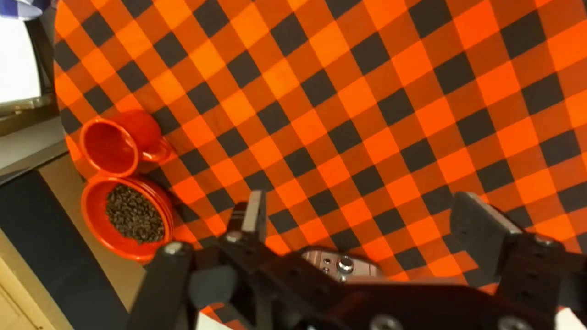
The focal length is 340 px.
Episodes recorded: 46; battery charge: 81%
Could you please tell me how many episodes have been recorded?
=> 46 episodes
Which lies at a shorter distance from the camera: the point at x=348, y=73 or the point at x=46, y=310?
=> That's the point at x=348, y=73.
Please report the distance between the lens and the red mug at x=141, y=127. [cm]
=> It's about 50.1 centimeters away.
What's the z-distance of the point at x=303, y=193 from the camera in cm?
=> About 55.0 centimeters.
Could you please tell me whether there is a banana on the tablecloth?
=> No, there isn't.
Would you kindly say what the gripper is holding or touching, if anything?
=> The gripper doesn't appear to be holding anything between its open fingers.
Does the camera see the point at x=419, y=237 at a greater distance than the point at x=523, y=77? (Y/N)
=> Y
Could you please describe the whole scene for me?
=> A round surface is covered with an orange and black checked cloth, seen from above. Near its left edge are a red mug and a red bowl-like container filled with small dark pieces. Dark gripper parts stretch across the bottom of the view, in front of a partly hidden metallic object.
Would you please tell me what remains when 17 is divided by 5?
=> The remainder is 2 when 17 is divided by 5.
